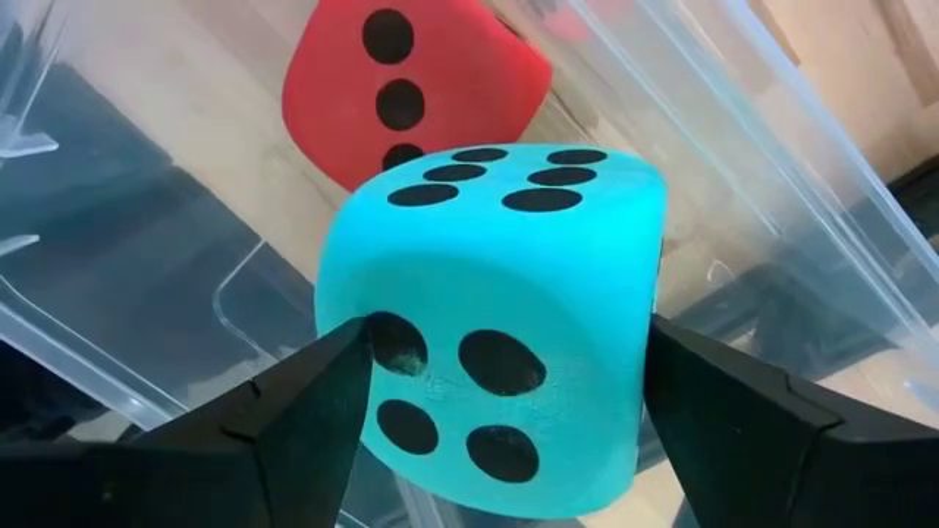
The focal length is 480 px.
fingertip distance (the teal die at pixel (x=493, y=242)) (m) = 0.03
